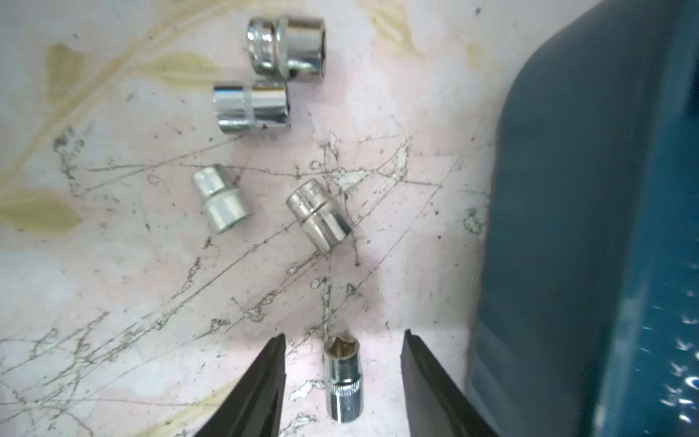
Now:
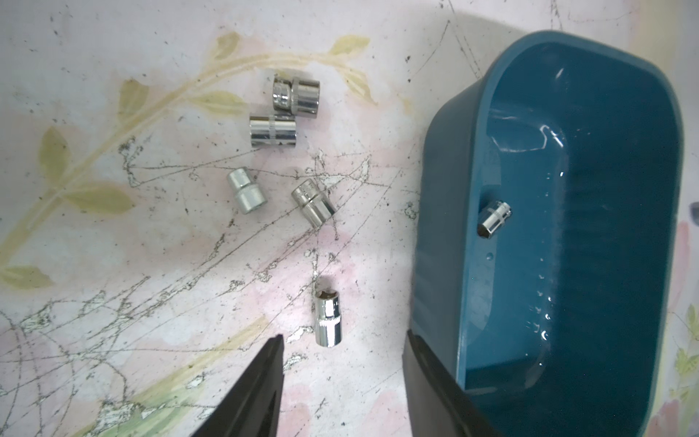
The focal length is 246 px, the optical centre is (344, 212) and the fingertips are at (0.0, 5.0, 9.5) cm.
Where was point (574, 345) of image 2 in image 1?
out of view
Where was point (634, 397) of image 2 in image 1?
out of view
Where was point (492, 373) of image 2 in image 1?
out of view
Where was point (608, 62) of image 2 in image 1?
out of view
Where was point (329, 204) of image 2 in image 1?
[343, 216]
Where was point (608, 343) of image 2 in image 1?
out of view
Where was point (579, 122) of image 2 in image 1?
out of view
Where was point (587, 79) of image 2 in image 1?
out of view
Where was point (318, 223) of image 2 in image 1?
[325, 246]
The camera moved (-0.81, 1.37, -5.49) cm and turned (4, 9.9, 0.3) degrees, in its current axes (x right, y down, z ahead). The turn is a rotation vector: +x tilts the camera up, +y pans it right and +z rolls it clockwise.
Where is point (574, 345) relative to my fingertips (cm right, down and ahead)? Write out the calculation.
Match in image 1: out of view, so can't triangulate
Estimated depth ≈ 20.4 cm
Right of the camera ≈ 19.2 cm
Down from the camera ≈ 10.3 cm
From the fingertips = (right, down, depth) − fingertips = (19.2, 10.3, 20.4) − (0.0, 5.0, 9.5) = (19.2, 5.3, 10.9) cm
If I closed now, would that point be between the fingertips? no
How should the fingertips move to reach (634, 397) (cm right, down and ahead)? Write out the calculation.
Match in image 1: out of view, so can't triangulate
Estimated depth ≈ 17.2 cm
Right of the camera ≈ 20.3 cm
Down from the camera ≈ 12.2 cm
From the fingertips = (right, down, depth) − fingertips = (20.3, 12.2, 17.2) − (0.0, 5.0, 9.5) = (20.3, 7.2, 7.7) cm
If I closed now, would that point be between the fingertips? no
